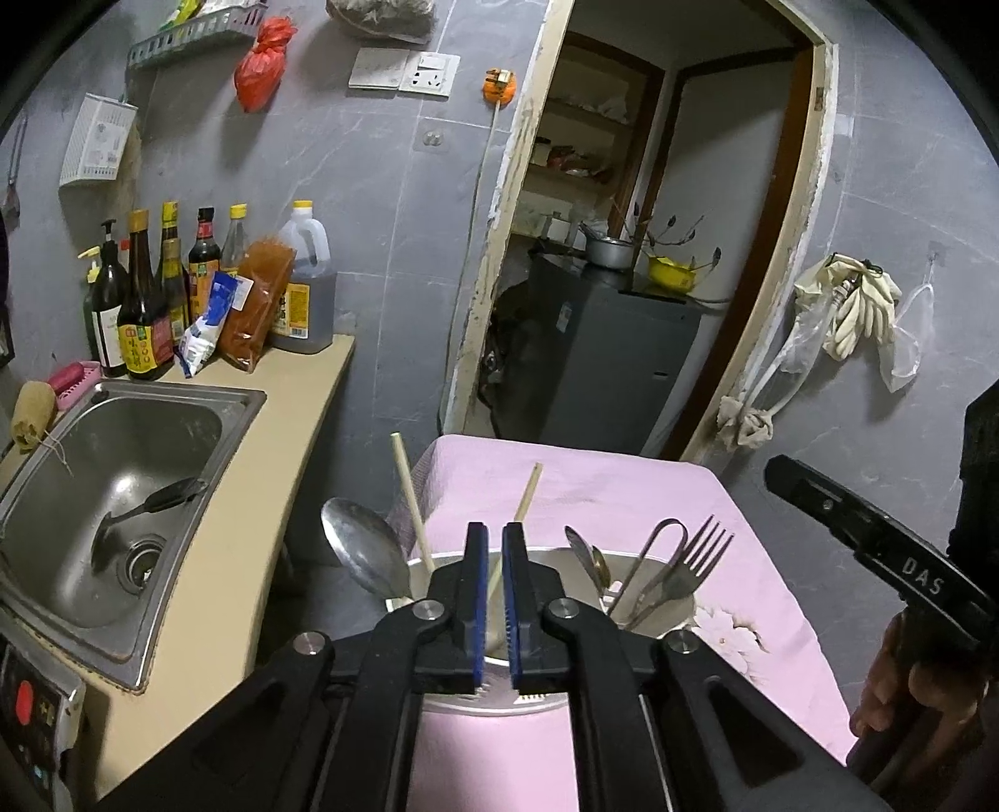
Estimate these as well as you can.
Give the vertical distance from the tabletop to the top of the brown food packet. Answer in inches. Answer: 6.6 inches
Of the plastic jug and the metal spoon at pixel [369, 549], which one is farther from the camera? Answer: the plastic jug
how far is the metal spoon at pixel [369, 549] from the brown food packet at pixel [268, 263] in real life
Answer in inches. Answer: 20.4 inches
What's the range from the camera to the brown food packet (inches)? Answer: 18.5 inches
